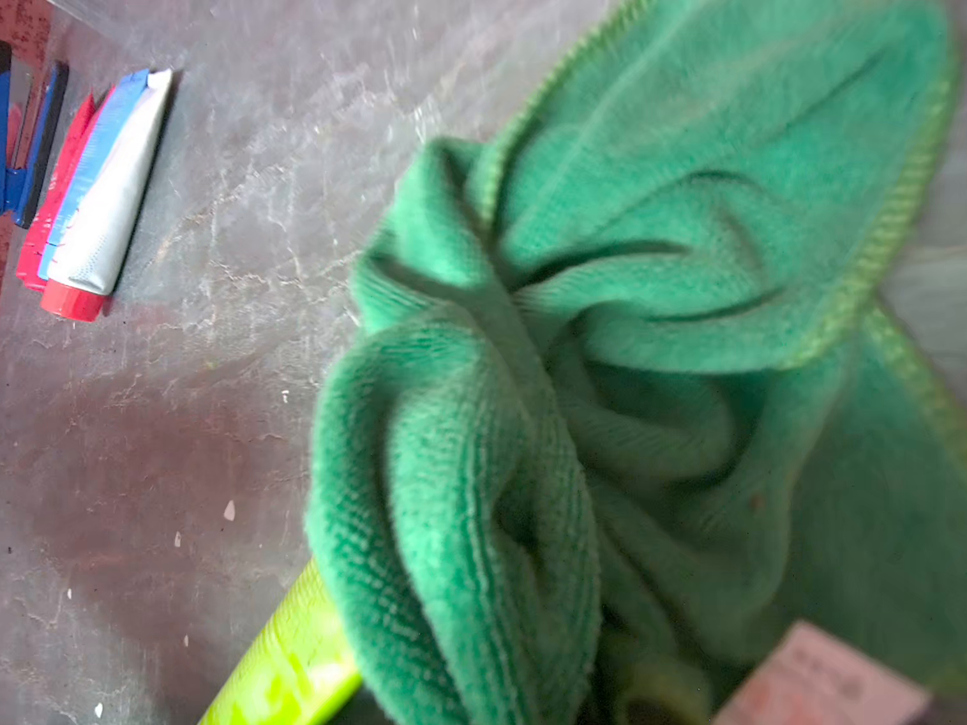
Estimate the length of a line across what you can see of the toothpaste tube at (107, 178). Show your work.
True span ≈ 16.7 cm
Opposite edges: (64, 317), (141, 72)
Span in pixels = sqrt((141 - 64)^2 + (317 - 72)^2) = 257 px
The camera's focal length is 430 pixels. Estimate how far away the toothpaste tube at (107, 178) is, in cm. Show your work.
Distance from the camera = focal length * true span / span in pixels = 430 * 16.7 / 257 = 27.9 cm
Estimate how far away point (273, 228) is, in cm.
20.5
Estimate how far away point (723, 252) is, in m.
0.082
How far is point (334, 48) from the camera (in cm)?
19.5
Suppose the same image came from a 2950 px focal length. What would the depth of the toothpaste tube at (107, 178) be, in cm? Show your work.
Distance from the camera = focal length * true span / span in pixels = 2950 * 16.7 / 257 = 191.7 cm
